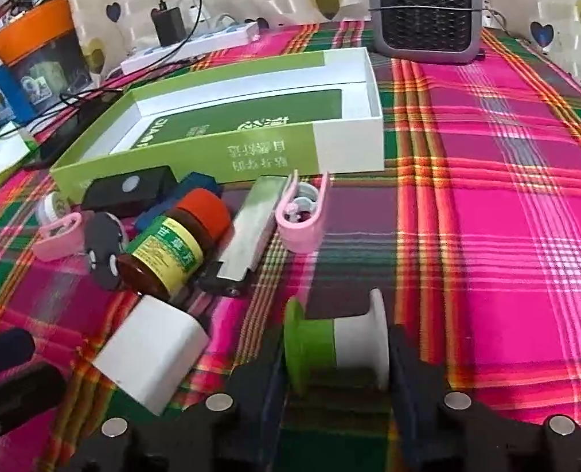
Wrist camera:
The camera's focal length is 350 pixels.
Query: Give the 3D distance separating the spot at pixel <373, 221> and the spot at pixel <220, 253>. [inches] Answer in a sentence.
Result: The distance of the spot at pixel <373, 221> from the spot at pixel <220, 253> is about 3.0 inches.
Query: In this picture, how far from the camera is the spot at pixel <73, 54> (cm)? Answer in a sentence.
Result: From where the picture was taken, the spot at pixel <73, 54> is about 53.1 centimeters away.
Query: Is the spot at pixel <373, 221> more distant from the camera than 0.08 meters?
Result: Yes
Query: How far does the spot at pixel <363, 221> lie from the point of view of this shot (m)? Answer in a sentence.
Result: Looking through the camera, the spot at pixel <363, 221> is about 0.171 meters away.
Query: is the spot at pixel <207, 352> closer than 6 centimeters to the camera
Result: No
